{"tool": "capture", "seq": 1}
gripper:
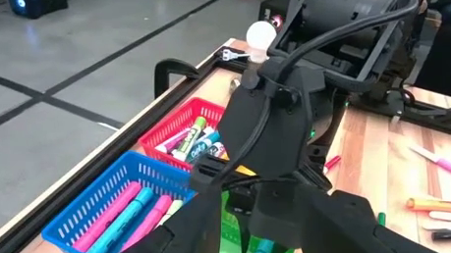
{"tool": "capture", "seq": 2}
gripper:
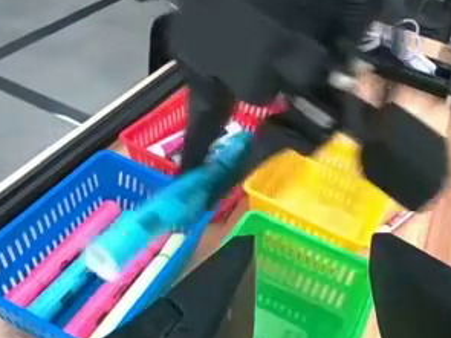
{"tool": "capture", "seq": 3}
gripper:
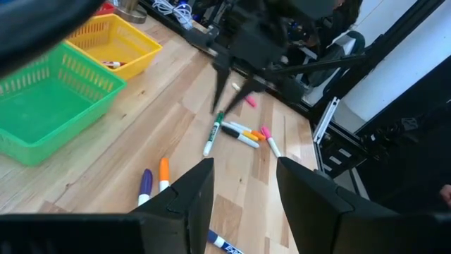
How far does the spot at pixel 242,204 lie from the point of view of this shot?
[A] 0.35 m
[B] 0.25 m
A
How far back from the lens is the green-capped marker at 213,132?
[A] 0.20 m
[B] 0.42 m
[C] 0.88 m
B
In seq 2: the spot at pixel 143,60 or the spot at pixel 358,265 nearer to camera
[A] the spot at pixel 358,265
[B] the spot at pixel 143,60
A
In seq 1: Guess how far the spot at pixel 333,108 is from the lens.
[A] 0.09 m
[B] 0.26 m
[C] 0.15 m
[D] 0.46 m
B
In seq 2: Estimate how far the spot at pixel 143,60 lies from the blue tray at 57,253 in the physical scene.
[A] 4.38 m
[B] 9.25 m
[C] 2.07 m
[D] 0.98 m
C
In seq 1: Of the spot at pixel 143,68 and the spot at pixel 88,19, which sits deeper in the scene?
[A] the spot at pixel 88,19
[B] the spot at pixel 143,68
A
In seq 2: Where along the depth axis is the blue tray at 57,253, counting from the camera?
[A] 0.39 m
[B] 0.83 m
A
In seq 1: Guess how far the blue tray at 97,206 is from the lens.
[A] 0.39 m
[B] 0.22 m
A
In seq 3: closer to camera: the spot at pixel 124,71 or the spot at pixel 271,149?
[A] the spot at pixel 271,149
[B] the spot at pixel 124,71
B
